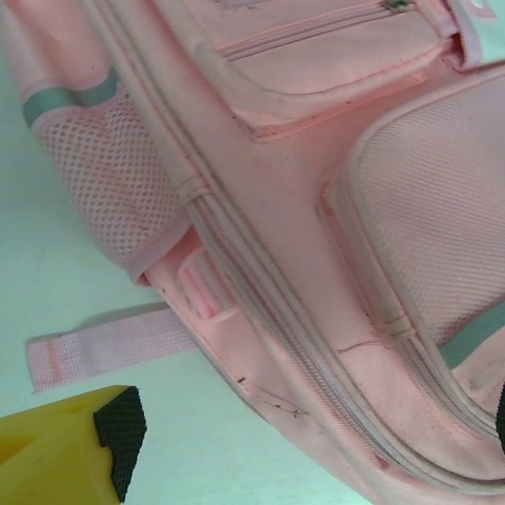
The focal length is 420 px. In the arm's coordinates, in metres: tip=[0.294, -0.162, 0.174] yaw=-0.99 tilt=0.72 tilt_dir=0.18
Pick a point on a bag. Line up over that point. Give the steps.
Bag: pixel (382, 202)
Where the gripper would land: (281, 388)
Offset right in the image ≈ 0.043 m
Offset up in the image ≈ 0.067 m
Image right, in the arm's axes = (cos(yaw), sin(yaw)) = (cos(-0.99), sin(-0.99)) = (0.549, -0.836)
Image up, in the arm's axes = (-sin(yaw), cos(yaw)) = (0.836, 0.549)
Move = offset right · image right + offset up · image up = 0.043 · (0.549, -0.836) + 0.067 · (0.836, 0.549) = (0.080, 0.001) m
Target = tip + move = (0.294, -0.162) + (0.080, 0.001) = (0.374, -0.161) m
Distance to move = √(0.080² + 0.001²) = 0.080 m
Lined up already (within 0.02 m)? 0.080 ≥ 0.02, so no
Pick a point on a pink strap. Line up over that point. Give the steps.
Pink strap: pixel (66, 358)
Where the gripper would land: (281, 388)
Offset right in the image ≈ -0.087 m
Offset up in the image ≈ 0.006 m
Image right, in the arm's axes = (cos(yaw), sin(yaw)) = (cos(-0.99), sin(-0.99)) = (0.549, -0.836)
Image up, in the arm's axes = (-sin(yaw), cos(yaw)) = (0.836, 0.549)
Move = offset right · image right + offset up · image up = -0.087 · (0.549, -0.836) + 0.006 · (0.836, 0.549) = (-0.043, 0.076) m
Target = tip + move = (0.294, -0.162) + (-0.043, 0.076) = (0.251, -0.086) m
Distance to move = √((-0.043)² + 0.076²) = 0.087 m
Lined up already (within 0.02 m)? 0.087 ≥ 0.02, so no
